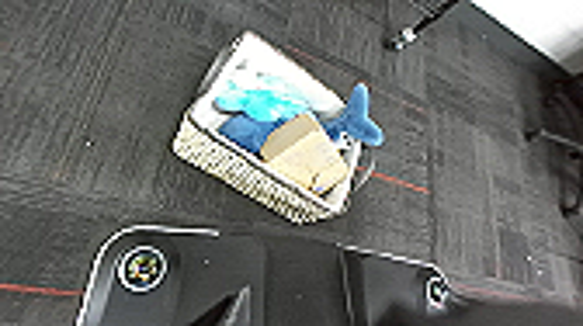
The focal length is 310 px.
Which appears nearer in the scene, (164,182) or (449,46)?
(164,182)

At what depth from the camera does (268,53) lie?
727 millimetres

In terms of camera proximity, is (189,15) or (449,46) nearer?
(189,15)

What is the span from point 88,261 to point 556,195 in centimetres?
196.5

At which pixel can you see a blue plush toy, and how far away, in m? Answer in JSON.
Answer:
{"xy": [355, 116], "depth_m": 0.739}

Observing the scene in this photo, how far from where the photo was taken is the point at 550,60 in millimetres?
1663

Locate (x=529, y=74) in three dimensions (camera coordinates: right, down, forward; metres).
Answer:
(1.365, -0.550, 1.745)

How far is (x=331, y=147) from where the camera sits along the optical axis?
66.7 centimetres

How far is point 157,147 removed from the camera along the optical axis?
711 mm

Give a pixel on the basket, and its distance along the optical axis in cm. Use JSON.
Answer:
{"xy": [234, 171], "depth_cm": 68.1}

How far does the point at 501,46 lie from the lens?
1.619 m

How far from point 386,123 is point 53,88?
3.120 ft

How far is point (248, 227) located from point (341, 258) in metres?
0.263

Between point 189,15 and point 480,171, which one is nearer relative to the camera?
point 189,15

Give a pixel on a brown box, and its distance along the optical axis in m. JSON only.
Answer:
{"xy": [307, 154], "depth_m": 0.657}

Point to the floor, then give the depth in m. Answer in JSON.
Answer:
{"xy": [78, 105], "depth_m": 0.654}

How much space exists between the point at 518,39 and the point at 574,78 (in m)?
0.454

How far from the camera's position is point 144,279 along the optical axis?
1.274 ft

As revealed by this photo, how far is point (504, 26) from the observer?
59.68 inches

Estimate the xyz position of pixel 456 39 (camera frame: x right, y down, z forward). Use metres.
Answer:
(0.800, -0.625, 1.466)

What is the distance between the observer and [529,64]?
170.0cm
